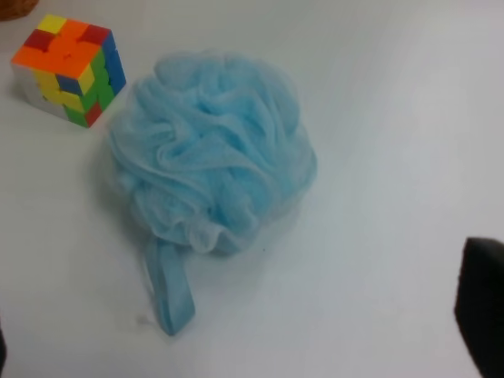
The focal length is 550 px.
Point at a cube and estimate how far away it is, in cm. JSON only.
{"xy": [68, 68], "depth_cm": 34.7}
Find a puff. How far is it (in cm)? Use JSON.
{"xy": [212, 151], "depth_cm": 29.1}
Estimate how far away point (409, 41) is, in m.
0.439
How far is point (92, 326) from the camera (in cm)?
29.8
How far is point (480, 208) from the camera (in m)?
0.344
